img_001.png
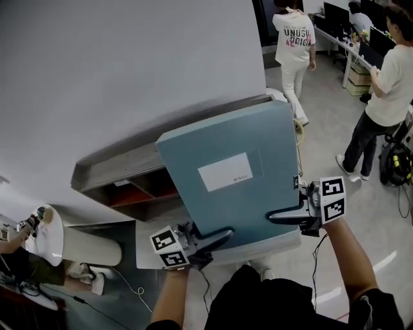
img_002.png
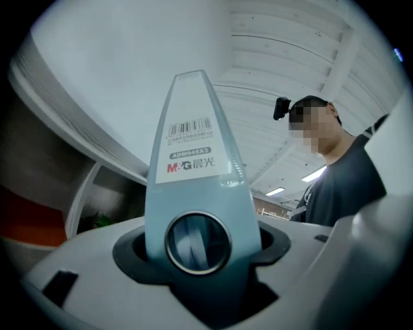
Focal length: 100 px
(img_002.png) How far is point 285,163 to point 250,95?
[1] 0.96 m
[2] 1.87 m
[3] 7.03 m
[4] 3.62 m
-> 2
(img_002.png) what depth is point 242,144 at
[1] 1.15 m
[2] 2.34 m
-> 2
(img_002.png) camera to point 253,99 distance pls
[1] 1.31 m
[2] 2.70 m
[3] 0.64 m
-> 1
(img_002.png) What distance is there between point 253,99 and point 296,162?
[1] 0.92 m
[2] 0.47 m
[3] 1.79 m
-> 3
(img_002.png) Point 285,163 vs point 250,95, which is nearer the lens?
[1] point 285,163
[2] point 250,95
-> 2
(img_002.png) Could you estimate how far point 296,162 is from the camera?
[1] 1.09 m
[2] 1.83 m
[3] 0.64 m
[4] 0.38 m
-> 2
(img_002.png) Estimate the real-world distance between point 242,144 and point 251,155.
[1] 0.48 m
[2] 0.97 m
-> 1
